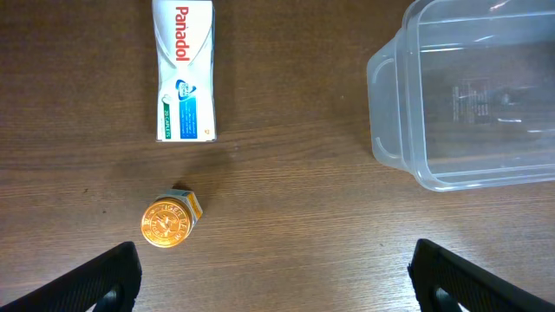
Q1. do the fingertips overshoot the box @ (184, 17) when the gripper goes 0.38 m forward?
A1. Yes.

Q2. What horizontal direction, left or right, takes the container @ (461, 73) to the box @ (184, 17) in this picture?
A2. left

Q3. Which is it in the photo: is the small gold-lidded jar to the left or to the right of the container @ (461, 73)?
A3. left

